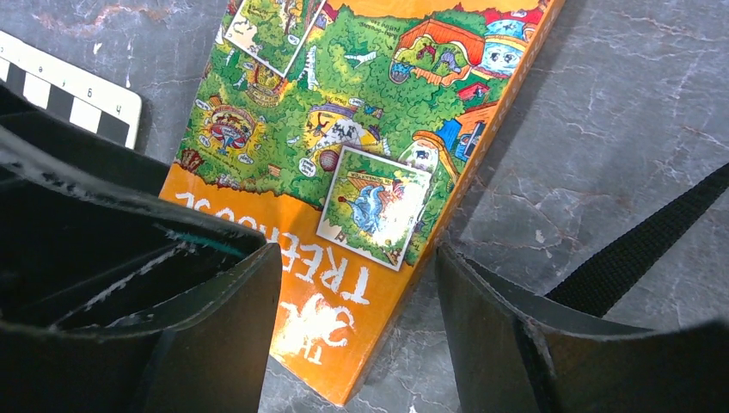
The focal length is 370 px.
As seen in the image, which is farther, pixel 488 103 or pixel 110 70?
pixel 110 70

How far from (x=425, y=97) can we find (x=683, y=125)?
0.083 metres

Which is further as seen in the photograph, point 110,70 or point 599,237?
point 110,70

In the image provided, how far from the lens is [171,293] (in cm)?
12.7

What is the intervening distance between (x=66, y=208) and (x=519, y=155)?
146mm

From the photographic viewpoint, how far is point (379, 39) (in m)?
0.140

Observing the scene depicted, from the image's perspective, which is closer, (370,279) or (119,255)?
(119,255)

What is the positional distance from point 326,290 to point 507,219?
7.7cm

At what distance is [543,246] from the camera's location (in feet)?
0.449

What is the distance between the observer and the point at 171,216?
0.118m

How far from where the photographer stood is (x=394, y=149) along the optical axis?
138 millimetres

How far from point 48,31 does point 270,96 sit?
0.265 meters

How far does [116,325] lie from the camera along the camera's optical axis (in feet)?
0.240

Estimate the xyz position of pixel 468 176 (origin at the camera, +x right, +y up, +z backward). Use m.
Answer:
(0.039, 0.012, -0.138)

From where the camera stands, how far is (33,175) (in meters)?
0.085

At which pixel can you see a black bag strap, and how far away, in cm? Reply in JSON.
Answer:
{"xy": [637, 249], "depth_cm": 12.4}

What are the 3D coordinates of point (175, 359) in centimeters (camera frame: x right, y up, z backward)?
(-3.3, -2.6, -6.5)

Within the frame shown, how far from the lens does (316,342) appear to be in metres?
0.155
